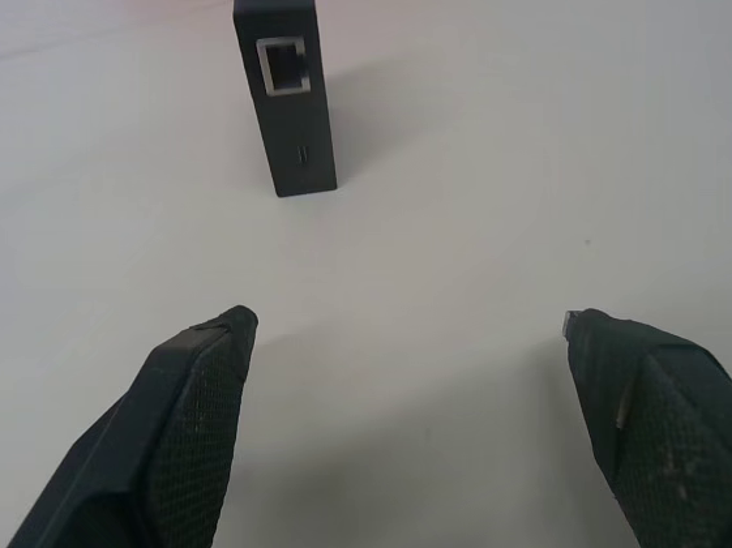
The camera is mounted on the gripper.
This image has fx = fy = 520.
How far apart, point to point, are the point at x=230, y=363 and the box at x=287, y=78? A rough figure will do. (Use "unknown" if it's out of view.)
around 8 cm
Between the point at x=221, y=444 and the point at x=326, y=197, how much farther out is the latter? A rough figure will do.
around 9 cm
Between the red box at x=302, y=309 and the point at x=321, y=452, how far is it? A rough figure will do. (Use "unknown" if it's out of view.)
unknown
